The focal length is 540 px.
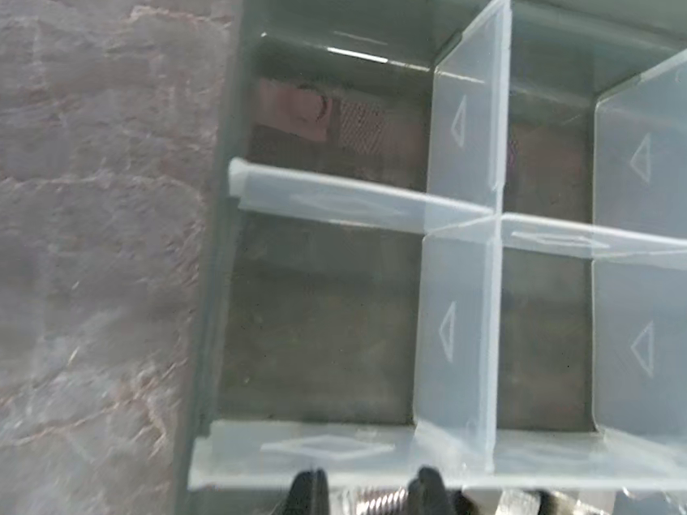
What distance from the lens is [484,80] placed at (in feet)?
0.516

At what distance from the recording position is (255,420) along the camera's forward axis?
0.597ft

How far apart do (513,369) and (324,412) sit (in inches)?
2.83

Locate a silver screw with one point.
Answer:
(373, 505)

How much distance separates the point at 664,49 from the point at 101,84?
0.626 feet

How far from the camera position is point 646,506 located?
0.186 m

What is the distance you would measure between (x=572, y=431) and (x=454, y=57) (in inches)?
5.40

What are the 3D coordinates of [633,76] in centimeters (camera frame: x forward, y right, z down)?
(19.4, 10.9, -6.4)

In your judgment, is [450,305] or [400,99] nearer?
[450,305]

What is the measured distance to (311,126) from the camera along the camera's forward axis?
7.59 inches

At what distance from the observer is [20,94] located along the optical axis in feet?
0.573

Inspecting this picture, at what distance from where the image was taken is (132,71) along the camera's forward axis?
0.600 feet

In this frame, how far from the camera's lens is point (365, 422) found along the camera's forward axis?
191 millimetres

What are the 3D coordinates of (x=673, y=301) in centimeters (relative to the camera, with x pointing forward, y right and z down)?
(17.4, 10.7, 1.3)

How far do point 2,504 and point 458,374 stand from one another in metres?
0.136

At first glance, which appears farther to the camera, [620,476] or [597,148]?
[597,148]

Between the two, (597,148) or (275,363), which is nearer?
(275,363)

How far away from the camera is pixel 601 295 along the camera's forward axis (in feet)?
0.683
